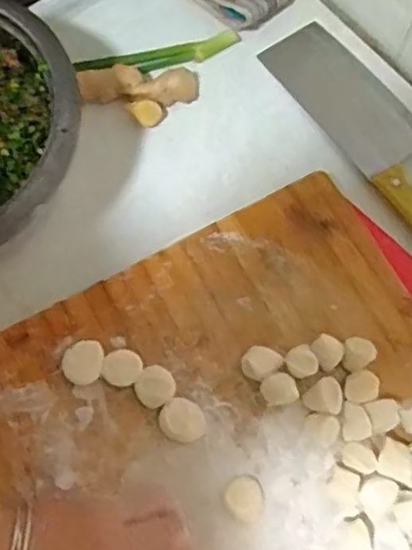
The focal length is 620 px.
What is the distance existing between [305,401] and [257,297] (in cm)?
9.3

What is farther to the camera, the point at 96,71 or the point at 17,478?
the point at 96,71

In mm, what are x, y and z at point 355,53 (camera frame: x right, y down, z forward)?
(156, -231, 643)

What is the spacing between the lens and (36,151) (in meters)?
0.51

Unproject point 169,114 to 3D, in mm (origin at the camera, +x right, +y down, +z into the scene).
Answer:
(-36, -158, 605)

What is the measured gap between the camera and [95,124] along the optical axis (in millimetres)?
612

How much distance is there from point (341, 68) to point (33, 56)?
1.018ft

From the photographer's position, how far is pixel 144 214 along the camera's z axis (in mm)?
576

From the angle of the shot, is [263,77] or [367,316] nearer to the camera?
[367,316]

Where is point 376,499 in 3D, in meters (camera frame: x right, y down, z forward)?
(0.125, 0.164, 0.471)

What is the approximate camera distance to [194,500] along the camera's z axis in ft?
1.59

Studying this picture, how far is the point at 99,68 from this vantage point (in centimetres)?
61.4

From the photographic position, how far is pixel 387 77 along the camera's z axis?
0.64 m

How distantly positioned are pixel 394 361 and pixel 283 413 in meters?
0.10

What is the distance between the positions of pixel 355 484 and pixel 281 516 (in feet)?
0.20

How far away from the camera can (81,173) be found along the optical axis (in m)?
0.59

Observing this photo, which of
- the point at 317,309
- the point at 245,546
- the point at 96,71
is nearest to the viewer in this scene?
the point at 245,546

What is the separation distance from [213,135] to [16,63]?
0.20 m

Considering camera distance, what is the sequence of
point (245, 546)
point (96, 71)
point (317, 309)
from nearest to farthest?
1. point (245, 546)
2. point (317, 309)
3. point (96, 71)

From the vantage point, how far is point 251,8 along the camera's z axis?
2.034 feet

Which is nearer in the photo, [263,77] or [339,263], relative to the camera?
[339,263]

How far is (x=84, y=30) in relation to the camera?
658mm

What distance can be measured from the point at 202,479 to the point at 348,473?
0.363 feet
